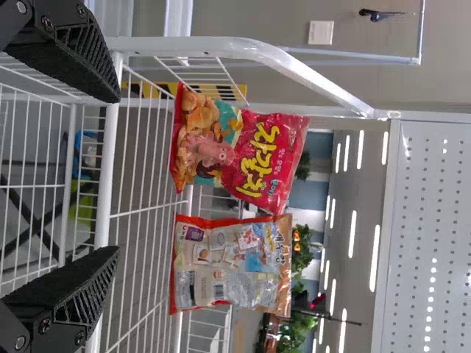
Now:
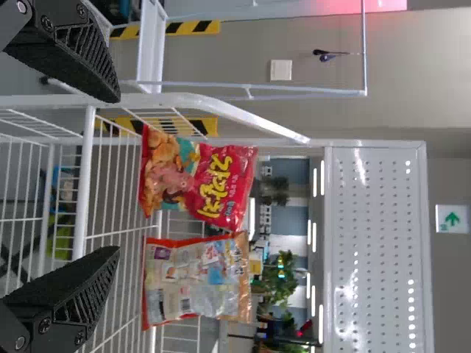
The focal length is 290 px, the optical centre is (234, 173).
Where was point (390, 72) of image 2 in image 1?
[449, 37]
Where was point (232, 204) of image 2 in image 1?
[276, 182]
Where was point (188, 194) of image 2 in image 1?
[226, 168]
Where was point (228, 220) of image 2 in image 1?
[270, 200]
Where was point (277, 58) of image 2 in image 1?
[317, 19]
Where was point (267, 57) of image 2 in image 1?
[307, 17]
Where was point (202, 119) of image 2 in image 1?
[231, 85]
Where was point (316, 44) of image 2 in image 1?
[364, 2]
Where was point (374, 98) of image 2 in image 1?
[425, 68]
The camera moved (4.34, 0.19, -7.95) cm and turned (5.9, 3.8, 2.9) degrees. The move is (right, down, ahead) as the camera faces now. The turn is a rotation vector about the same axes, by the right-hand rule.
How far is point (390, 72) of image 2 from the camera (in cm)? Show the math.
In image 1: (449, 37)
Lens distortion: small
Without the rotation = (449, 37) rotated by (-5.9, -3.8, -2.9) degrees = (407, 68)
Disparity in x = 407 - 390 = 17 px
Pixels from centre = 407 - 234 = 173 px
Depth = (focal length * move right - pixels from centre * move ahead) / disparity = (290 * 4.34 - 173 * (-7.95)) / 17 = (1258.6 - (-1375.35)) / 17 = 2633.95 / 17 = 154.9 cm
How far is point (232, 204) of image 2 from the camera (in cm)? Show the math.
In image 1: (276, 182)
Lens distortion: small
Without the rotation = (276, 182) rotated by (-5.9, -3.8, -2.9) degrees = (258, 210)
Disparity in x = 258 - 232 = 26 px
Pixels from centre = 258 - 234 = 24 px
Depth = (focal length * move right - pixels from centre * move ahead) / disparity = (290 * 4.34 - 24 * (-7.95)) / 26 = (1258.6 - (-190.8)) / 26 = 1449.4 / 26 = 55.7 cm
